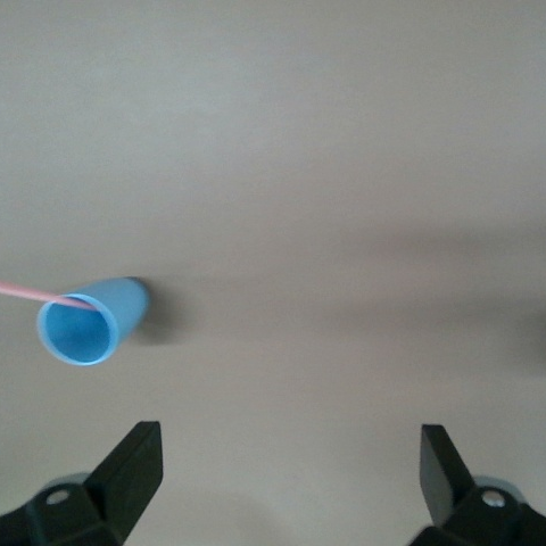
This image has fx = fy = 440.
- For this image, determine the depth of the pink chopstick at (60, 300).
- about 43.7 centimetres
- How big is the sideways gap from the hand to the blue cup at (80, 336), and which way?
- left: 25.8 centimetres
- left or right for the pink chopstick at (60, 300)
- left
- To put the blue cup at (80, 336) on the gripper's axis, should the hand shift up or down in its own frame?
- down
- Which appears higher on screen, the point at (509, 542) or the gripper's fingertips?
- the gripper's fingertips
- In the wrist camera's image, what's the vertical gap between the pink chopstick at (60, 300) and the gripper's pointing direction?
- up: 0.2 centimetres
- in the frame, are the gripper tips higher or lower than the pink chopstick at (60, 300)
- lower
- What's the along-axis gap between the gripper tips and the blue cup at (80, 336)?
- about 32.2 centimetres
